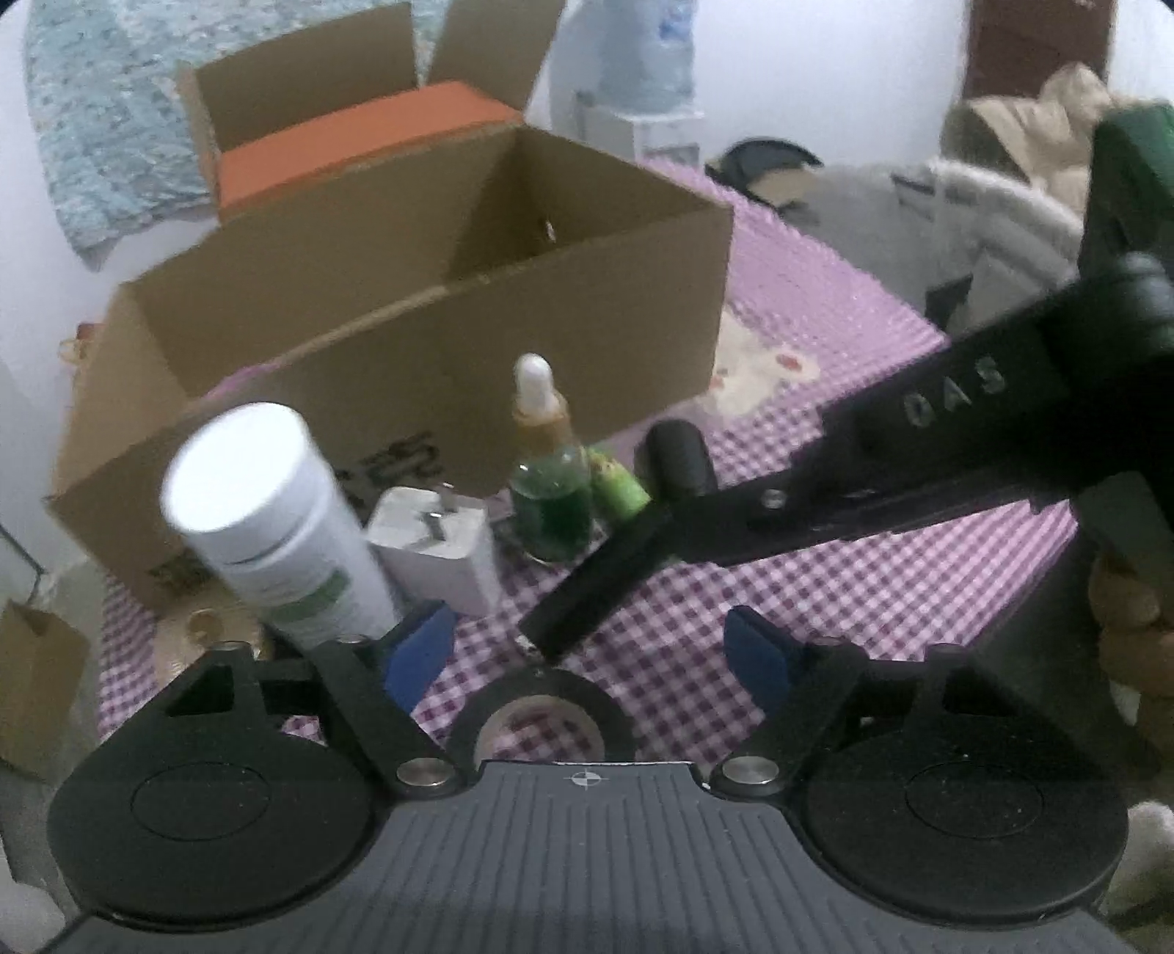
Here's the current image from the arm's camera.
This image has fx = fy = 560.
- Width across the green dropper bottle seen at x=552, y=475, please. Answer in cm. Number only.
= 2.5
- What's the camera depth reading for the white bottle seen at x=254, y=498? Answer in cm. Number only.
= 12.7
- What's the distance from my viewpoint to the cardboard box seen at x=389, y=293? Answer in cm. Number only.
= 35.9
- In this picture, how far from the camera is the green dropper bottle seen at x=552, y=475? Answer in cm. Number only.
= 19.2
